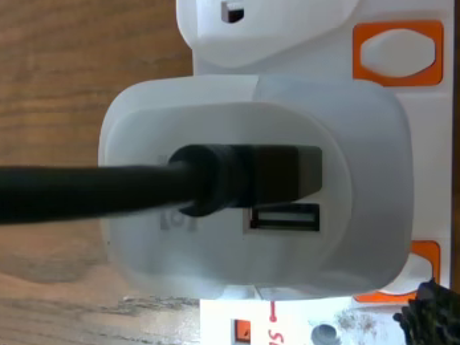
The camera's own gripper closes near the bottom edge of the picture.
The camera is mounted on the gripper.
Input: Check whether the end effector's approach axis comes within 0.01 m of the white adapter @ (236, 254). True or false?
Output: false
